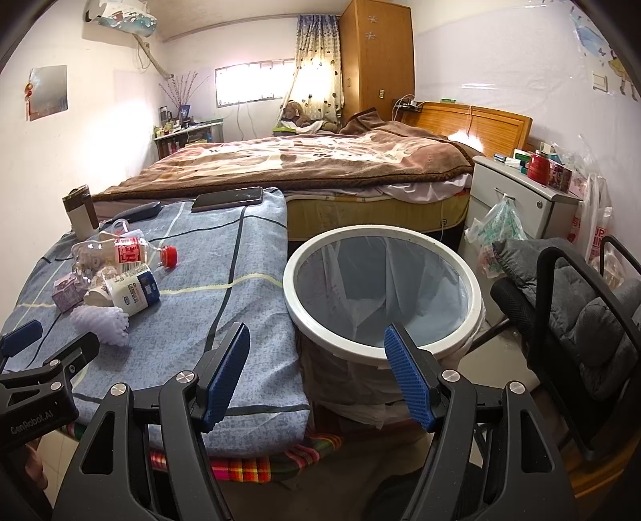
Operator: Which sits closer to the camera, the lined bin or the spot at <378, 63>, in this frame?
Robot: The lined bin.
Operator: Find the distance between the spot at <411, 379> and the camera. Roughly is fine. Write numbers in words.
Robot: Eight centimetres.
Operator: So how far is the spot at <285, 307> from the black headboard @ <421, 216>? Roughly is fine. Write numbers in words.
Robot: Not in this picture.
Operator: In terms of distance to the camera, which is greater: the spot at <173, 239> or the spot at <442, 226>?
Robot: The spot at <442, 226>.
